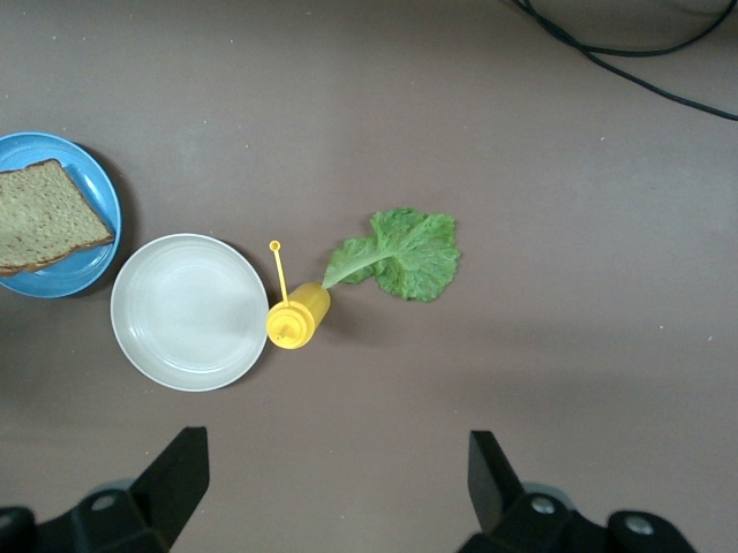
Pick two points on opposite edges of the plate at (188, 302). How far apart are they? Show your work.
Physical size ≈ 19.8 cm
Edges: (189, 234), (189, 391)
Size in pixels = 391 - 234 = 157 px
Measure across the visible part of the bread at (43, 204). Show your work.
Physical size ≈ 11.8 cm
Edges: (32, 164), (58, 260)
Size in pixels = √((58 - 32)² + (260 - 164)²) = 99 px
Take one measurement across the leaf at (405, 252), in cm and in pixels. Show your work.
Physical size ≈ 14.1 cm
Edges: (343, 244), (457, 260)
Size in pixels = √((457 - 343)² + (260 - 244)²) = 115 px
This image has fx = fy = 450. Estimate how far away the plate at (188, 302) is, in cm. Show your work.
Distance = focal length · physical size / size in pixels = 450 · 19.8 / 157 = 56.8 cm
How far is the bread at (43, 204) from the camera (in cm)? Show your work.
Distance = focal length · physical size / size in pixels = 450 · 11.8 / 99 = 53.6 cm
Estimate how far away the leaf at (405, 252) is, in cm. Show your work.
Distance = focal length · physical size / size in pixels = 450 · 14.1 / 115 = 55.2 cm
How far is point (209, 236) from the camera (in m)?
0.561
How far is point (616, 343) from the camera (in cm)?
57.0
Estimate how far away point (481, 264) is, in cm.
56.1
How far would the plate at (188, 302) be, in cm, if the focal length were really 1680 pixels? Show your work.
Distance = focal length · physical size / size in pixels = 1680 · 19.8 / 157 = 211.9 cm
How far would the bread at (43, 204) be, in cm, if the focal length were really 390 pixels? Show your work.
Distance = focal length · physical size / size in pixels = 390 · 11.8 / 99 = 46.5 cm
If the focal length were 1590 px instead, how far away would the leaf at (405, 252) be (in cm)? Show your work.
Distance = focal length · physical size / size in pixels = 1590 · 14.1 / 115 = 194.9 cm
